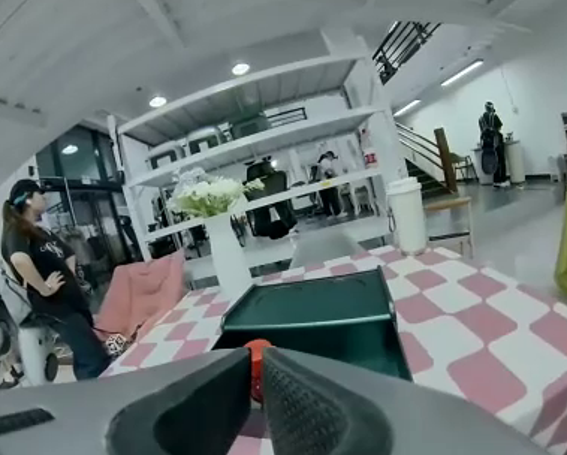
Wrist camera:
please estimate depth for the surface at [332, 192]
4.96 meters
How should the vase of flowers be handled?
Gently, keeping it upright
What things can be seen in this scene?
There is a checkered tablecloth, a green container, a vase of flowers, a white cup, a pink chair, white shelves, stairs and some people.
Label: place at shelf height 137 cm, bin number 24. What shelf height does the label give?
137 cm
I want to know how far the box near [322, 312] is from the camera.
0.30 meters
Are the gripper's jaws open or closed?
The gripper's jaws look closed or nearly closed, with a red object at their tips.
